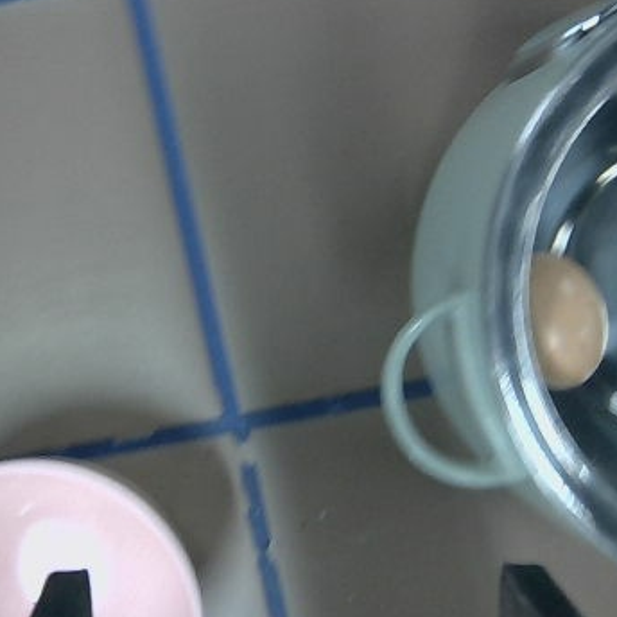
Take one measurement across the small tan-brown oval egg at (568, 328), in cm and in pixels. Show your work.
Physical size: about 5.6 cm
Opposite edges: (568, 259), (568, 388)
Size in pixels = 388 - 259 = 129 px
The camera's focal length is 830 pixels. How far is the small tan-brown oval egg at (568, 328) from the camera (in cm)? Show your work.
Depth = focal length * physical size / size in pixels = 830 * 5.6 / 129 = 36.0 cm
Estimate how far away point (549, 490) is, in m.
0.307
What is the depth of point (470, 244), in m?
0.320
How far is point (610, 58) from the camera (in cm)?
30.1
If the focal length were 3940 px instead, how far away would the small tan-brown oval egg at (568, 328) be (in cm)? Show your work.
Depth = focal length * physical size / size in pixels = 3940 * 5.6 / 129 = 171.0 cm
